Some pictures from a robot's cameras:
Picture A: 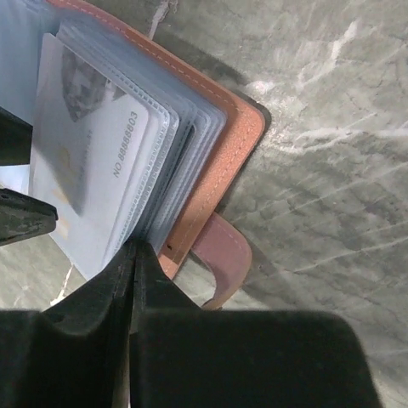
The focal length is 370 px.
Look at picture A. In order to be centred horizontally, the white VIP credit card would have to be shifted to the right.
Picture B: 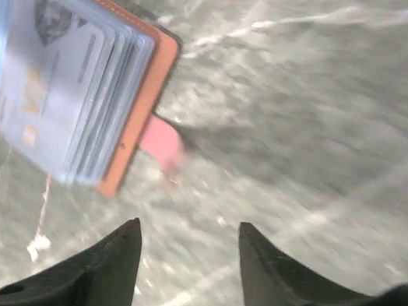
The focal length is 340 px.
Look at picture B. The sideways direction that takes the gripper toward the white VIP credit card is left.
